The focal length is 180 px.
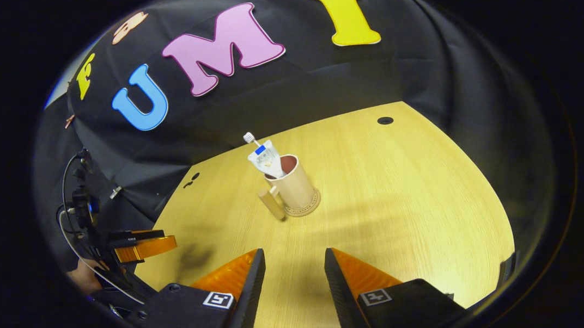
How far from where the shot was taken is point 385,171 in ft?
1.133

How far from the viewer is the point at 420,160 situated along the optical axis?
0.318 meters

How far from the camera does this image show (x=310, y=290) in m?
0.207

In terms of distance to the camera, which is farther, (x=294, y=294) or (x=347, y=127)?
(x=347, y=127)

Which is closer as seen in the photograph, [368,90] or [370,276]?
[370,276]

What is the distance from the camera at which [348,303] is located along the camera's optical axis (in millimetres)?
58

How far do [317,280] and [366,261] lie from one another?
86 millimetres

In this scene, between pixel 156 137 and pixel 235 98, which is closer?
pixel 235 98

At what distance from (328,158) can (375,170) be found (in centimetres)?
14.2

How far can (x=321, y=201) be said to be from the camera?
35.6 centimetres

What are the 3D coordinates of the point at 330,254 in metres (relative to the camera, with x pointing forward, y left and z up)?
(0.124, -0.033, -0.084)

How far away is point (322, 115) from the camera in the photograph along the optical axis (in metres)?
0.645

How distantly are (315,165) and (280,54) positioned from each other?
41.2 cm

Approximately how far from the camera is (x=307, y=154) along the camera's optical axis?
0.517 metres

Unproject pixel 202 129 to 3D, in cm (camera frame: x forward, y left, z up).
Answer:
(67.0, 37.9, 17.3)

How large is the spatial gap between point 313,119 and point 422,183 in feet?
1.595

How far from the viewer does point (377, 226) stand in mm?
257

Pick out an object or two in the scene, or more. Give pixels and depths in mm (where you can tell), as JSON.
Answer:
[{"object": "beige handled cup", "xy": [294, 187], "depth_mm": 325}, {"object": "round coaster", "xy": [307, 209], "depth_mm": 346}, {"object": "white toothpaste tube", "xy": [267, 160]}]
